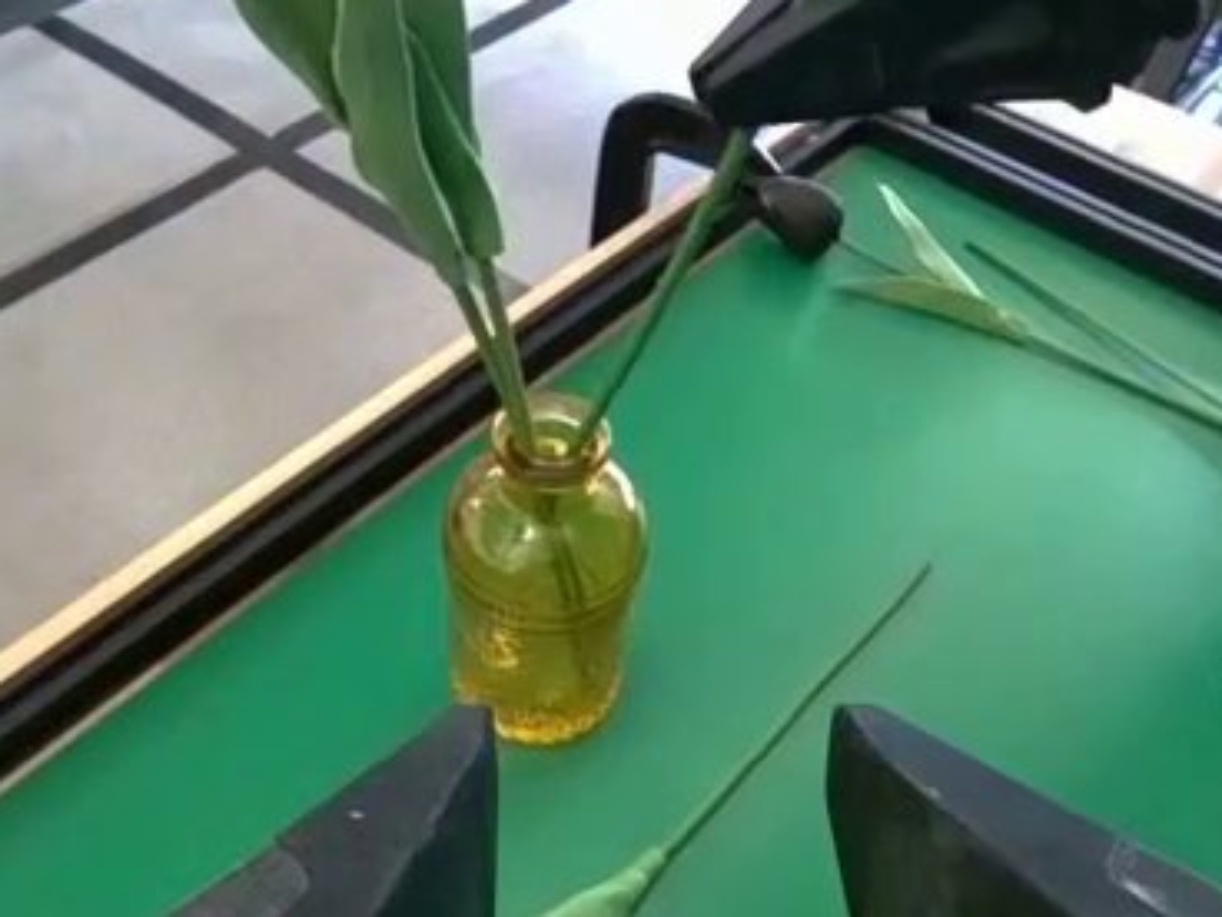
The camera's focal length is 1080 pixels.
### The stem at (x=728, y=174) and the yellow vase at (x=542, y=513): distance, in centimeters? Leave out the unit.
10.8

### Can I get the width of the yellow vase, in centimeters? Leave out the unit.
6.0

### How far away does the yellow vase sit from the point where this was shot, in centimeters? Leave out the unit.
31.1

